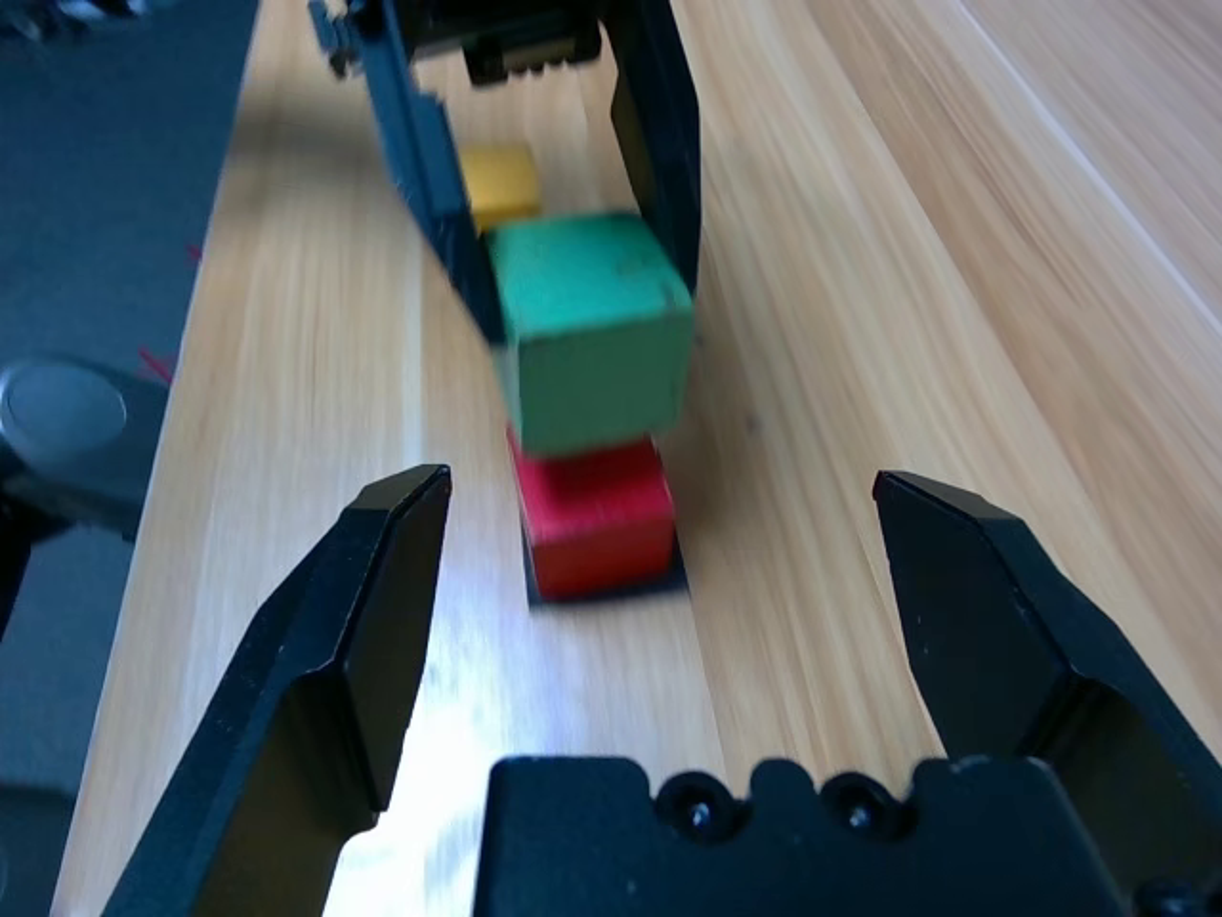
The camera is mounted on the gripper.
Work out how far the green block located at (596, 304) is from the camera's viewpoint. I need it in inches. About 6.6 inches.
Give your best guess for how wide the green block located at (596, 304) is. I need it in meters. About 0.042 meters.
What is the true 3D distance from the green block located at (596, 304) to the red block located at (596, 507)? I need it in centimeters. About 5.6 centimeters.
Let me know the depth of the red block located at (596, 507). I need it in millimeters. About 197 millimeters.
